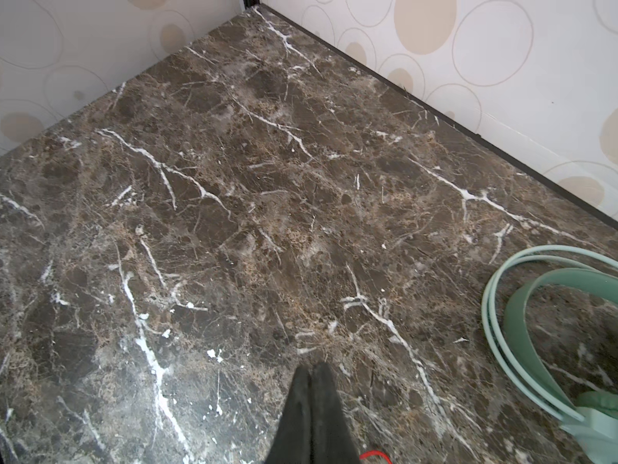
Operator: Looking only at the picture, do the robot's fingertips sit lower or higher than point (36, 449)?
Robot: higher
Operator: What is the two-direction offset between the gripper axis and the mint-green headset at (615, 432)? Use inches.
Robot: right 10.0 in; down 5.9 in
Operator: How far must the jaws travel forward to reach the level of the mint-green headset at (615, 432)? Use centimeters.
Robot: about 5.7 cm
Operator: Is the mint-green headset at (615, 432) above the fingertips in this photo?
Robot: no
